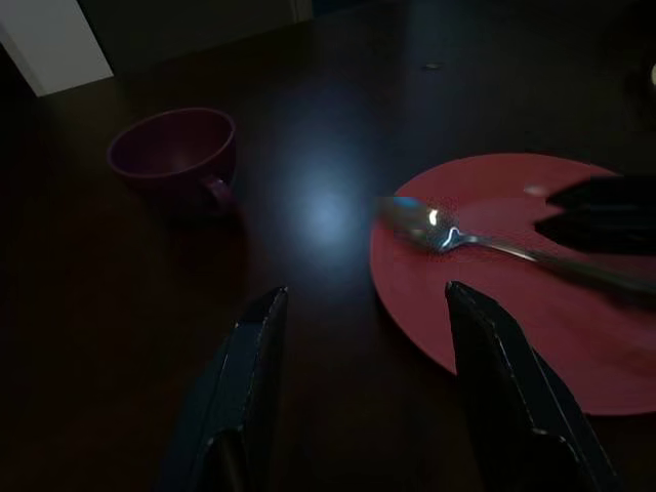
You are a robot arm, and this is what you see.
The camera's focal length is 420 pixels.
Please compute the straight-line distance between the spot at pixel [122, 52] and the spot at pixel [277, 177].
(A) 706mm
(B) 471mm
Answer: A
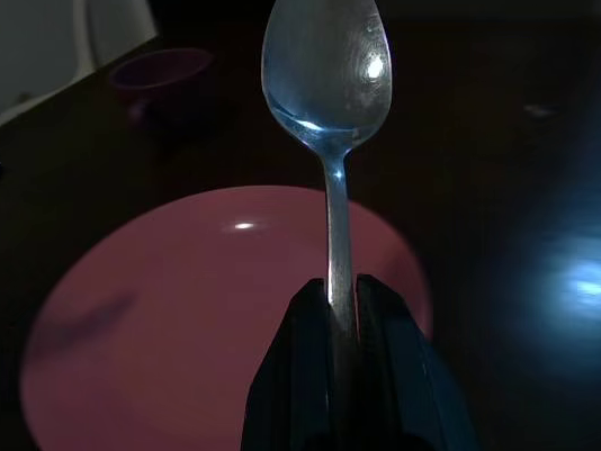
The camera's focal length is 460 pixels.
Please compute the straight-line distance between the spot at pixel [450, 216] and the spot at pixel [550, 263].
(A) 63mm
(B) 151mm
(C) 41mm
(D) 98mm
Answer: A
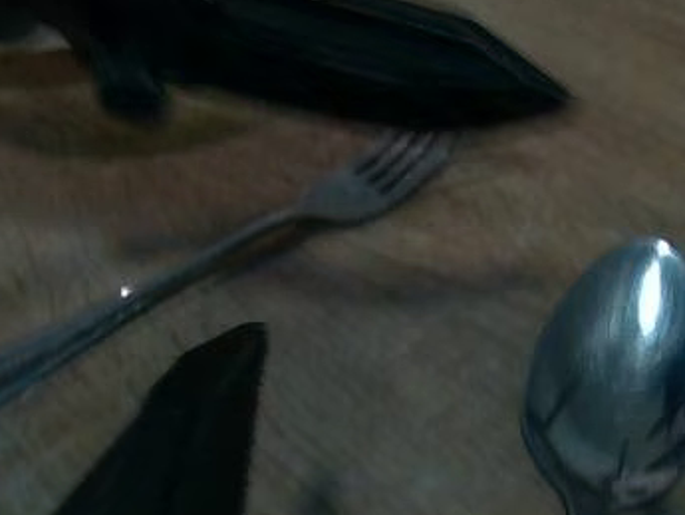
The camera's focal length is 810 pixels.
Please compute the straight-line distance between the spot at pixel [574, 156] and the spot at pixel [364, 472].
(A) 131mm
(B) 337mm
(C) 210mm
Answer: A
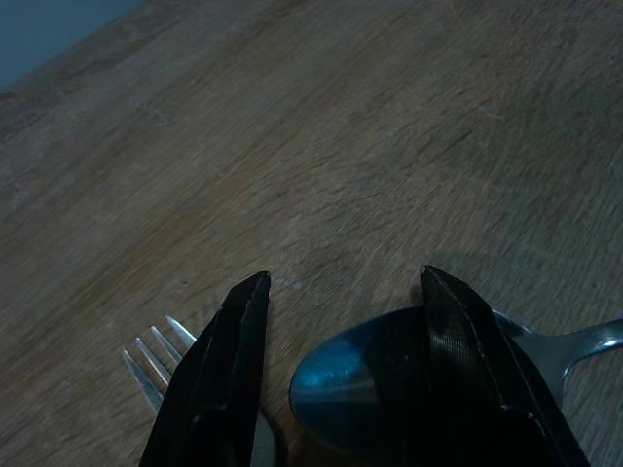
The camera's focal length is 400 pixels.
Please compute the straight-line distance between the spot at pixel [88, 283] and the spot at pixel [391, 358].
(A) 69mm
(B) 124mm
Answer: B
